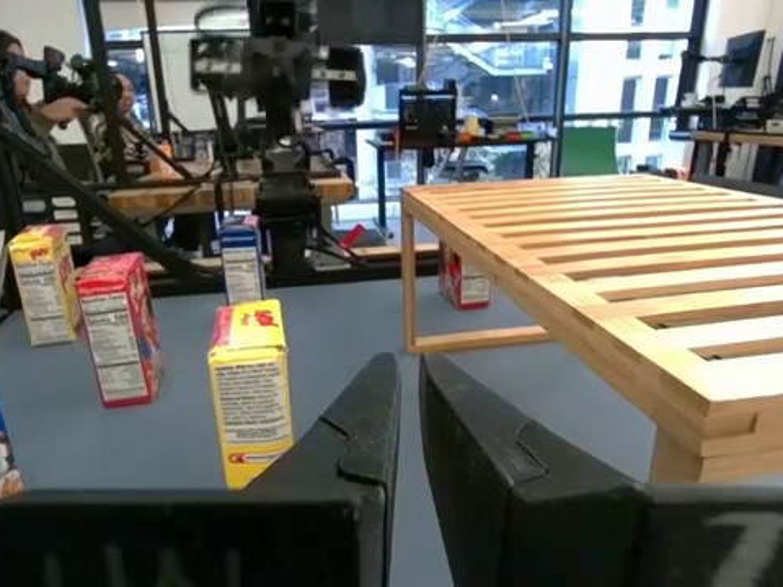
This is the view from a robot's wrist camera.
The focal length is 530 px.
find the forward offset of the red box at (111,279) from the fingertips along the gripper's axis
0.315 metres
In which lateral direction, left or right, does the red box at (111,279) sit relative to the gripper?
left
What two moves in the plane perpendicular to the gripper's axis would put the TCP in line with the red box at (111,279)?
0.220 metres left / 0.085 metres down
